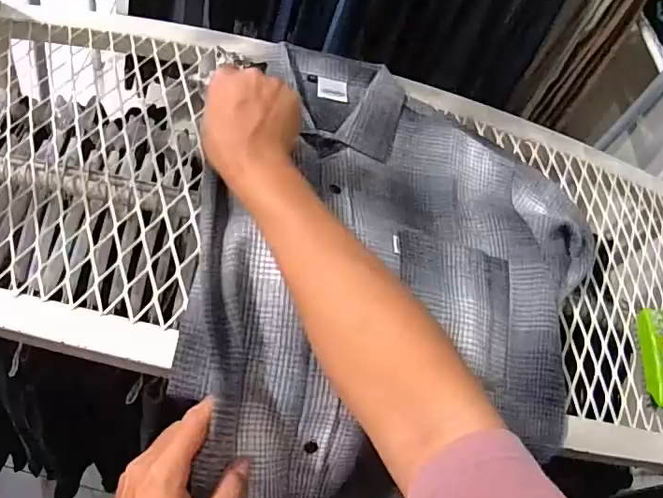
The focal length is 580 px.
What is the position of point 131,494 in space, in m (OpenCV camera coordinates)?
(-0.126, 0.160, 0.334)

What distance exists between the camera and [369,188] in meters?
0.544

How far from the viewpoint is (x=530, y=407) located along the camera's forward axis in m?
0.492

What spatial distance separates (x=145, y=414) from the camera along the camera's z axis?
56.4cm

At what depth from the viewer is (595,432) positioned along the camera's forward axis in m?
0.505

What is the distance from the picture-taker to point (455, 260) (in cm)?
51.6

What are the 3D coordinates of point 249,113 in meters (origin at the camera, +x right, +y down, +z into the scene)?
(-0.063, -0.109, 0.450)

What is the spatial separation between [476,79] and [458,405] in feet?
4.669

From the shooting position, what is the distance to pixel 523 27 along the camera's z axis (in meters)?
1.434

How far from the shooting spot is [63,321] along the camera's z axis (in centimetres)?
42.1

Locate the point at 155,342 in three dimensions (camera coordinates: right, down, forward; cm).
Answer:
(-13.7, 7.3, 43.1)

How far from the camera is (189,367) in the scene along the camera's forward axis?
427 mm

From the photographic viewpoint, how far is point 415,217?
0.542 metres
